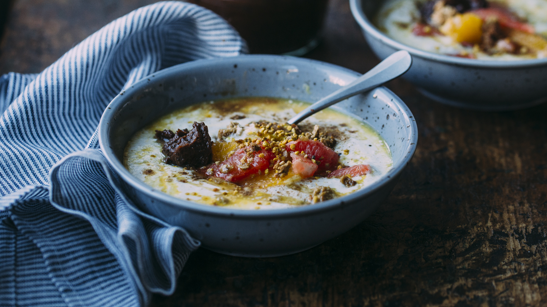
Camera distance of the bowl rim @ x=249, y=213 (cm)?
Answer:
39.4 cm.
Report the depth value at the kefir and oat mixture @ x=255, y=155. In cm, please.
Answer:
I'd estimate 45.1 cm.
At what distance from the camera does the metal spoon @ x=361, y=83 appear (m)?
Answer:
Estimated at 0.493 m.
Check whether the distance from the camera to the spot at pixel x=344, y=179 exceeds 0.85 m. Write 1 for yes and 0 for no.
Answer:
0
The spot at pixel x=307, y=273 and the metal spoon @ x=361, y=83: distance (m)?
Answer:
It comes to 0.120 m.
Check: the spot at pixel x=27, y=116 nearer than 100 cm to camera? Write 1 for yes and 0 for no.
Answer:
1
